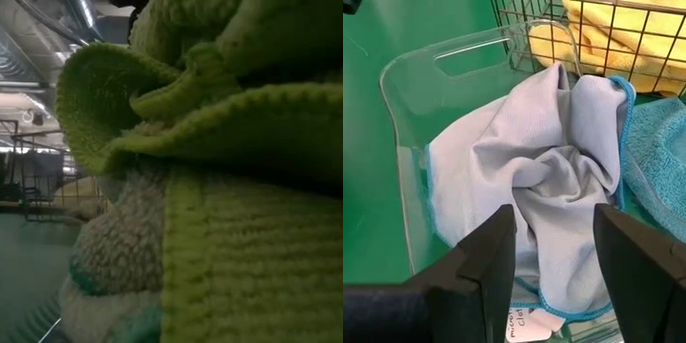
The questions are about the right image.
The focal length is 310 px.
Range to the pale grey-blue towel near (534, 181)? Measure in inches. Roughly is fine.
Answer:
9 inches
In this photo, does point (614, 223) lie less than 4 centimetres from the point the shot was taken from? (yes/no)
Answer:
no
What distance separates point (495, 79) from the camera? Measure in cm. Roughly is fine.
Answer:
40 centimetres
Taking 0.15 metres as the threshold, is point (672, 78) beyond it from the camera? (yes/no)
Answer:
yes
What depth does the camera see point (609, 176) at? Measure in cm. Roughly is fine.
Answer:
23 centimetres
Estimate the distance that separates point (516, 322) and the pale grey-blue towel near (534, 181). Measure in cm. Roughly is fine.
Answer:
11 centimetres
